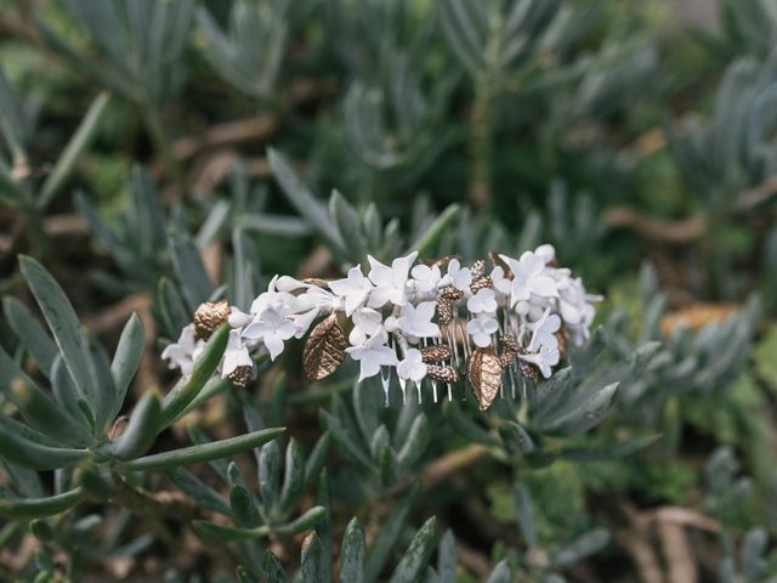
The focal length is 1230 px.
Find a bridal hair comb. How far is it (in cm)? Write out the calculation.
Position in the image: (409, 322)
Edge pixels: (162, 355), (591, 315)
Span in pixels = sqrt((591 - 162)**2 + (355 - 315)**2) = 431 px
Real span ~ 15.8 cm
Depth = focal length * real span / span in pixels = 1230 * 15.8 / 431 = 45.1 cm
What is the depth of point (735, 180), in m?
0.67
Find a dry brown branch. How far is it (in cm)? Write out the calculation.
Position in the image: (227, 135)
Edge pixels: (173, 150), (279, 120)
Span in pixels = sqrt((279 - 173)**2 + (150 - 120)**2) = 110 px
Real span ~ 6.5 cm
Depth = focal length * real span / span in pixels = 1230 * 6.5 / 110 = 72.7 cm
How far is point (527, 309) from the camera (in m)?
0.46
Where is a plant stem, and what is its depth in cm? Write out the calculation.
Position in the image: (481, 143)
Edge pixels: (478, 208), (483, 75)
Span in pixels = sqrt((483 - 478)**2 + (208 - 75)**2) = 133 px
Real span ~ 7.4 cm
Depth = focal length * real span / span in pixels = 1230 * 7.4 / 133 = 68.4 cm
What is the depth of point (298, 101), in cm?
75.1
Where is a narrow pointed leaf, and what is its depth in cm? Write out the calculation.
Position in the image: (203, 451)
Edge pixels: (119, 467), (284, 430)
Span in pixels = sqrt((284 - 119)**2 + (467 - 430)**2) = 169 px
Real span ~ 6.0 cm
Depth = focal length * real span / span in pixels = 1230 * 6.0 / 169 = 43.7 cm
